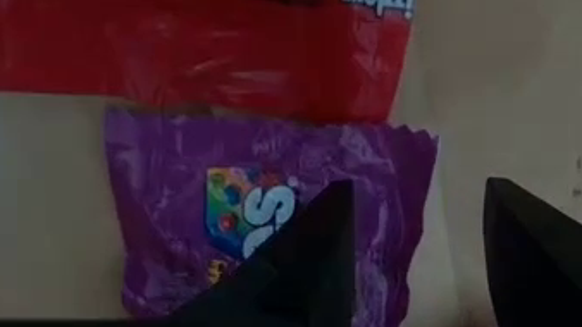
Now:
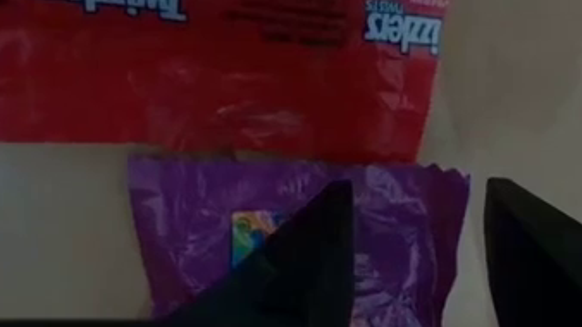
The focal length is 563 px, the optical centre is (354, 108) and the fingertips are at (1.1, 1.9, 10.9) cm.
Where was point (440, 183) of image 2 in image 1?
[409, 144]
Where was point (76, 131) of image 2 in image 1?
[53, 82]
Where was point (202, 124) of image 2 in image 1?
[179, 80]
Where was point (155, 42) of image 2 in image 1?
out of view
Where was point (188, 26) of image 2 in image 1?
out of view
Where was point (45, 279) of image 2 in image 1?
[17, 229]
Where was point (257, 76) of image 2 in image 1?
[235, 33]
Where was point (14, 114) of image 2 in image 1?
out of view
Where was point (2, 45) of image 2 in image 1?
out of view
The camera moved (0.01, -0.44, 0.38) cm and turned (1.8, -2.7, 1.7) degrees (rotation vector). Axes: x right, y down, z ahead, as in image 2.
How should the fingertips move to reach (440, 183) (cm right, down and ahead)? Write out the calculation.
Same point in image 1: (409, 144)
Lens distortion: small
Corrected for the turn = (409, 144) rotated by (-1.8, 2.7, -1.7) degrees = (437, 160)
Disparity in y = 160 - 183 = -23 px
Pixels from centre = 160 - 108 = 52 px
Depth = (focal length * move down - pixels from centre * move ahead) / disparity = (563 * (-0.44) - 52 * 0.38) / (-23) = (-247.72 - 19.76) / (-23) = -267.48 / (-23) = 11.6 cm
Right of the camera = (x - centre x) * depth / focal length = (440 - 354) * 11.6 / 563 = 1.8 cm
Down from the camera = (y - centre y) * depth / focal length = (183 - 108) * 11.6 / 563 = 1.5 cm
From the fingertips = (right, down, depth) - fingertips = (1.8, 1.5, 11.6) - (1.1, 1.9, 10.9) = (0.7, -0.4, 0.7) cm
Would the fingertips close on that exact spot? maybe
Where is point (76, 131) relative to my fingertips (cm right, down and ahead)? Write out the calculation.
Same point in image 1: (53, 82)
Lens distortion: small
Corrected for the turn = (53, 82) rotated by (-1.8, 2.7, -1.7) degrees = (86, 108)
Disparity in y = 108 - 131 = -23 px
Pixels from centre = 108 - 108 = 0 px
Depth = (focal length * move down - pixels from centre * move ahead) / disparity = (563 * (-0.44) - 0 * 0.38) / (-23) = (-247.72 - 0) / (-23) = -247.72 / (-23) = 10.8 cm
Right of the camera = (x - centre x) * depth / focal length = (76 - 354) * 10.8 / 563 = -5.3 cm
Down from the camera = (y - centre y) * depth / focal length = (131 - 108) * 10.8 / 563 = 0.4 cm
From the fingertips = (right, down, depth) - fingertips = (-5.3, 0.4, 10.8) - (1.1, 1.9, 10.9) = (-6.4, -1.5, -0.1) cm
Would the fingertips close on that exact spot? no
